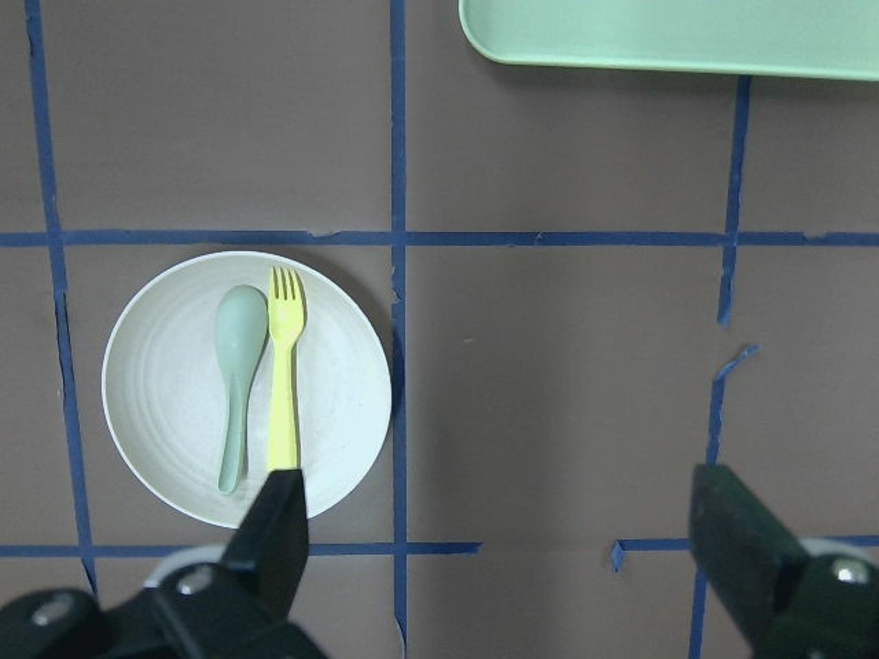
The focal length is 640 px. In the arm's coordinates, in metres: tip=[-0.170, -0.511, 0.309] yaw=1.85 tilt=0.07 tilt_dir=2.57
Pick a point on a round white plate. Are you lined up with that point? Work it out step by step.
Round white plate: pixel (162, 391)
Going straight down, the gripper lands at: (453, 314)
Offset right in the image ≈ -0.209 m
Offset up in the image ≈ -0.051 m
Image right, in the arm's axes = (cos(yaw), sin(yaw)) = (cos(1.85), sin(1.85)) = (-0.276, 0.961)
Image up, in the arm's axes = (-sin(yaw), cos(yaw)) = (-0.961, -0.276)
Move = offset right × image right + offset up × image up = -0.209 × (-0.276, 0.961) + (-0.051) × (-0.961, -0.276) = (0.107, -0.187) m
Goal = tip + move = (-0.170, -0.511) + (0.107, -0.187) = (-0.063, -0.698) m
Length of the move = √(0.107² + (-0.187)²) = 0.215 m
Lined up (within 0.02 m)? 0.215 ≥ 0.02, so no
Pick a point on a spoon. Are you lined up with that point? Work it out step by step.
Spoon: pixel (242, 316)
Going straight down, the gripper lands at: (453, 314)
Offset right in the image ≈ -0.146 m
Offset up in the image ≈ 0.003 m
Image right, in the arm's axes = (cos(yaw), sin(yaw)) = (cos(1.85), sin(1.85)) = (-0.276, 0.961)
Image up, in the arm's axes = (-sin(yaw), cos(yaw)) = (-0.961, -0.276)
Move = offset right × image right + offset up × image up = -0.146 × (-0.276, 0.961) + 0.003 × (-0.961, -0.276) = (0.037, -0.141) m
Goal = tip + move = (-0.170, -0.511) + (0.037, -0.141) = (-0.133, -0.652) m
Length of the move = √(0.037² + (-0.141)²) = 0.146 m
Lined up (within 0.02 m)? 0.146 ≥ 0.02, so no
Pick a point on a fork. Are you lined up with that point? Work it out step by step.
Fork: pixel (284, 287)
Going straight down, the gripper lands at: (453, 314)
Offset right in the image ≈ -0.116 m
Offset up in the image ≈ 0.023 m
Image right, in the arm's axes = (cos(yaw), sin(yaw)) = (cos(1.85), sin(1.85)) = (-0.276, 0.961)
Image up, in the arm's axes = (-sin(yaw), cos(yaw)) = (-0.961, -0.276)
Move = offset right × image right + offset up × image up = -0.116 × (-0.276, 0.961) + 0.023 × (-0.961, -0.276) = (0.010, -0.118) m
Goal = tip + move = (-0.170, -0.511) + (0.010, -0.118) = (-0.160, -0.629) m
Length of the move = √(0.010² + (-0.118)²) = 0.118 m
Lined up (within 0.02 m)? 0.118 ≥ 0.02, so no
